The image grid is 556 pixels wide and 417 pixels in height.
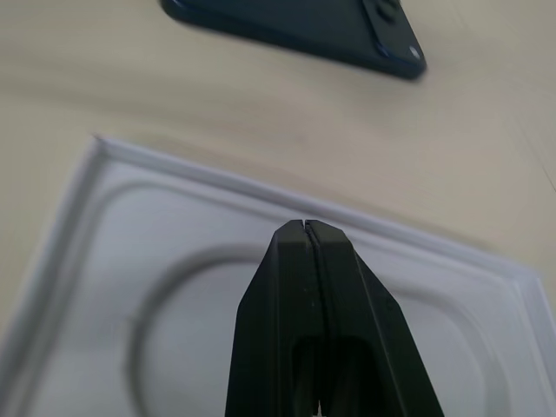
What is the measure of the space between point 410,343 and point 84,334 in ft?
0.253

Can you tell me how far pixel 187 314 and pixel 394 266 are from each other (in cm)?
7.5

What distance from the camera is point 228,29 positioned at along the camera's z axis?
6.33 inches

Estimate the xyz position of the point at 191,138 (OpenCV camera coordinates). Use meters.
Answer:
(-0.030, -0.025, 0.124)

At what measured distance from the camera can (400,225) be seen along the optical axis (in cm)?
13.1

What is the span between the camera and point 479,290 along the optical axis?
13.5 centimetres

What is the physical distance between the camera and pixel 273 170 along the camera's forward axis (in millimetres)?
131

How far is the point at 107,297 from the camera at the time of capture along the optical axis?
92 millimetres

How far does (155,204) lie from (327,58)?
0.130 metres

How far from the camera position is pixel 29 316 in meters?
0.083

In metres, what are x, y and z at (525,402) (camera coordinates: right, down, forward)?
(0.091, 0.070, 0.123)

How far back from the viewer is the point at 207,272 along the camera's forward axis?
0.339 ft

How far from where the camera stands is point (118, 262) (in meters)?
0.097

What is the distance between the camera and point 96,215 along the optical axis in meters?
0.100

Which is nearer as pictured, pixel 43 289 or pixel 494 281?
pixel 43 289

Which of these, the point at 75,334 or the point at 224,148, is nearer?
the point at 75,334

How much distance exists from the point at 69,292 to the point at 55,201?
2.6cm

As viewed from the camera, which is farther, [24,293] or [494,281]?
[494,281]

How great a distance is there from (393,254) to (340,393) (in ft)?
0.250

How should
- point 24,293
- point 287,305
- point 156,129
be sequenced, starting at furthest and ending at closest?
point 156,129 → point 24,293 → point 287,305

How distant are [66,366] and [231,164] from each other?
0.077 meters

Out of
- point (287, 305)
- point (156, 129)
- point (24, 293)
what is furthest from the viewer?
point (156, 129)

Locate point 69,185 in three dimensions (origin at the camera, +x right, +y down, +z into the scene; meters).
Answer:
(-0.059, -0.007, 0.099)
